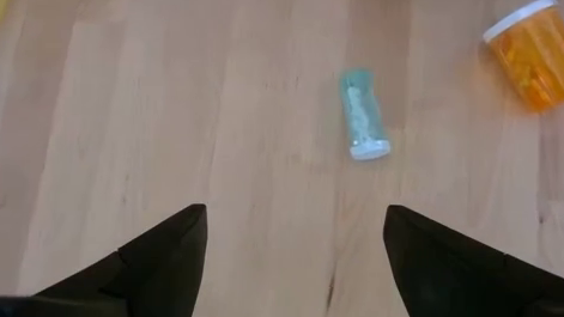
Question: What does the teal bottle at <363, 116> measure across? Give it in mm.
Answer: 25 millimeters

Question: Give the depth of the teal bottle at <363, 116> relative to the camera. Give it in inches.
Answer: 10.9 inches

